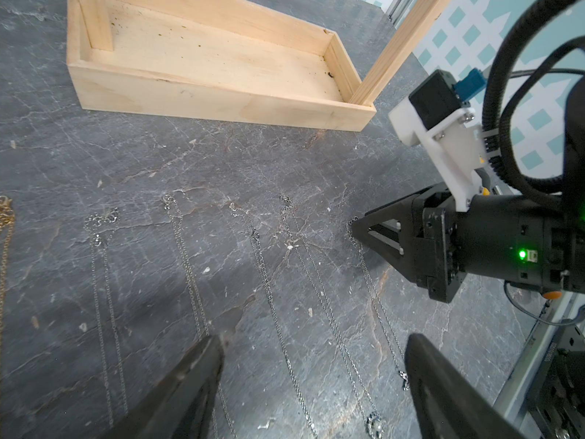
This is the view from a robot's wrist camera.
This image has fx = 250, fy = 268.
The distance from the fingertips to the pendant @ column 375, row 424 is 0.148 meters.
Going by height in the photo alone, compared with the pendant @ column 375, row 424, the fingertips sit higher.
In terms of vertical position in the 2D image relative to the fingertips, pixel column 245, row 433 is further down.
